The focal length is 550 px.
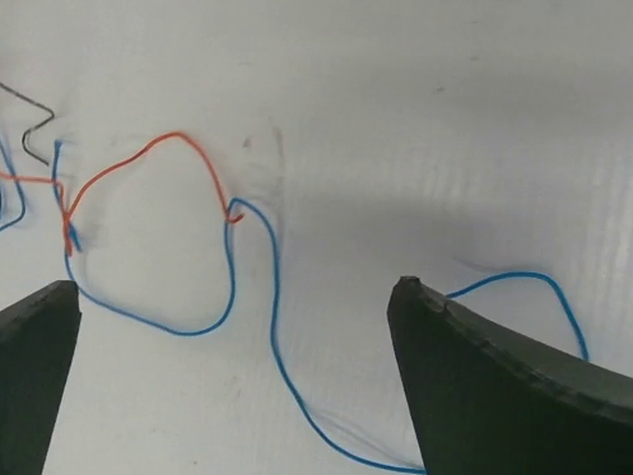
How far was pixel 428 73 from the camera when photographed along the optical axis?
0.750 feet

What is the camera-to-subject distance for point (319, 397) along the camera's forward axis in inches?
10.01

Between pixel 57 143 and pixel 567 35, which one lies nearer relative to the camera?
pixel 567 35

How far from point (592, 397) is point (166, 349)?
0.236 metres

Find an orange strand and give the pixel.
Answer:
(139, 154)

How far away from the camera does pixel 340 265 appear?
246 millimetres

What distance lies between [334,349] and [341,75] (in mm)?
120

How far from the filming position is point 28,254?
306 mm

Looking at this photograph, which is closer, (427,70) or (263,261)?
(427,70)

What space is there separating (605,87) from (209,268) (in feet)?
0.588

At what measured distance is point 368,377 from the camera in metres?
0.246

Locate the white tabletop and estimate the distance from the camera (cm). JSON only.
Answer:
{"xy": [488, 66], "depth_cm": 22.2}

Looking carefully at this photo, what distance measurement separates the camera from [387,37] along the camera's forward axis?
0.762 feet

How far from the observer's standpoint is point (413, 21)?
0.229 m

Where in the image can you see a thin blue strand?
(274, 335)

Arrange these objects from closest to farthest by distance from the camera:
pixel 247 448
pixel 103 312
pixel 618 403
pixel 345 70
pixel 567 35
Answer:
1. pixel 618 403
2. pixel 567 35
3. pixel 345 70
4. pixel 247 448
5. pixel 103 312

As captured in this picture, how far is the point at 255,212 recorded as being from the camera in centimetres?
25.7

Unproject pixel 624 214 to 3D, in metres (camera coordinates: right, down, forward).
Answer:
(0.108, -0.008, 0.212)

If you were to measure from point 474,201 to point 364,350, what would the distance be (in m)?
0.078

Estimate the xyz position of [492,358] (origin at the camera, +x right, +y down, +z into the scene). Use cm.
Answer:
(2.8, 2.0, 9.6)
